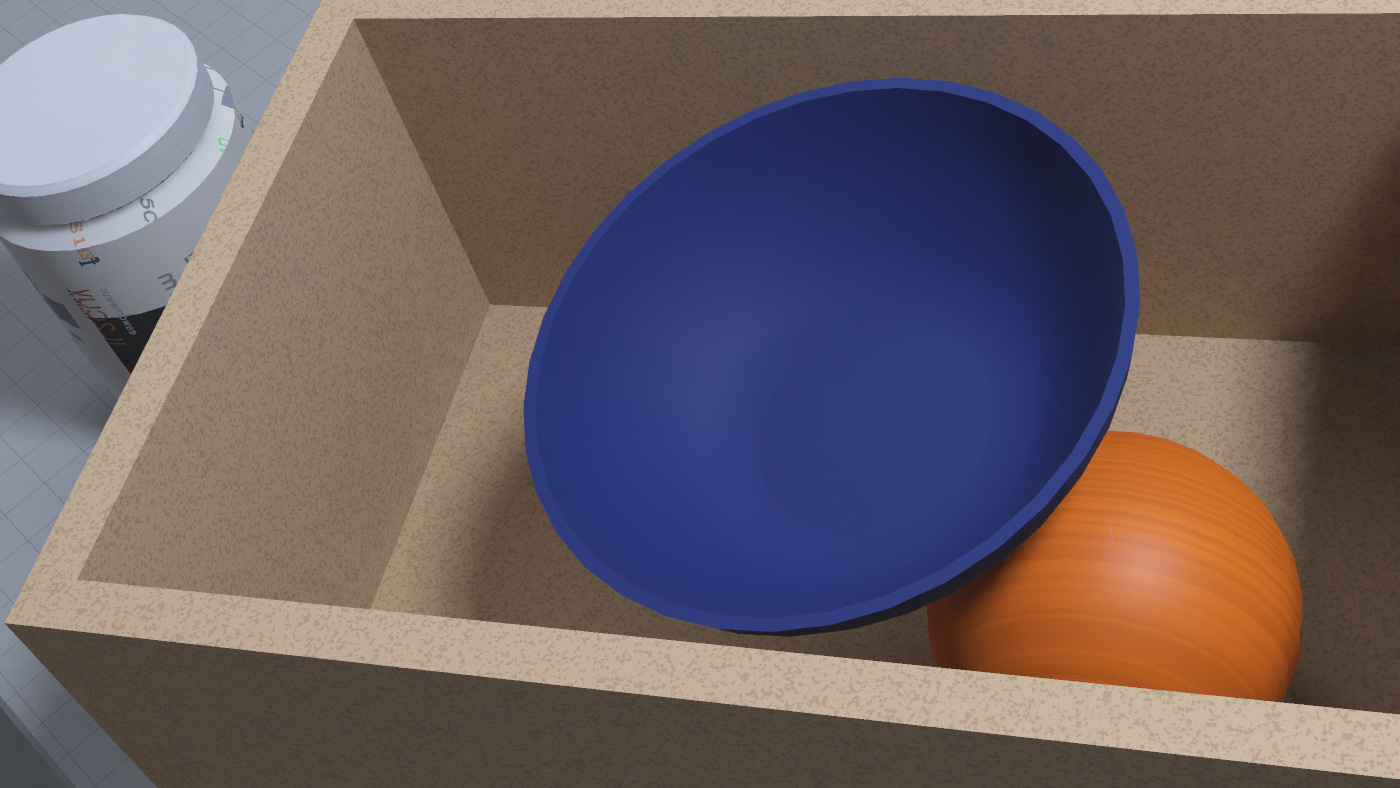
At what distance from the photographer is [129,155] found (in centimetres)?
53.6

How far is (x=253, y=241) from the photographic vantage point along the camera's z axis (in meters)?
0.50

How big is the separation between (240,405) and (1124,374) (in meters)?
0.22

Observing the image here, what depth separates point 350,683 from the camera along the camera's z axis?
41.8cm

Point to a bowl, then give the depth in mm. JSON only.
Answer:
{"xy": [833, 358], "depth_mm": 484}

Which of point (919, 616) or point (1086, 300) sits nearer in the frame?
point (1086, 300)

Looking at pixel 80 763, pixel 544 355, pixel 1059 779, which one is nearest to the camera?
pixel 1059 779

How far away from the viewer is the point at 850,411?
0.47m

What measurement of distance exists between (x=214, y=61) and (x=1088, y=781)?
1.579ft

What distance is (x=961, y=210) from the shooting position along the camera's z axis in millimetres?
475

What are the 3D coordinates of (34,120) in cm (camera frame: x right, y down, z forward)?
(-18.0, -7.4, 55.3)

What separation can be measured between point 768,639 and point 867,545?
0.08 metres

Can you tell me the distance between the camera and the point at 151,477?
18.29 inches

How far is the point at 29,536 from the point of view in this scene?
617mm

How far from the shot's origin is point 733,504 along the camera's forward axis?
0.47 metres

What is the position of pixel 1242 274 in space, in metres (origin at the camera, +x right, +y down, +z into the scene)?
(0.141, -0.031, 0.533)

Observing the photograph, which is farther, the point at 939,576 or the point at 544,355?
the point at 544,355

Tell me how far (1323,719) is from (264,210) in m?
0.28
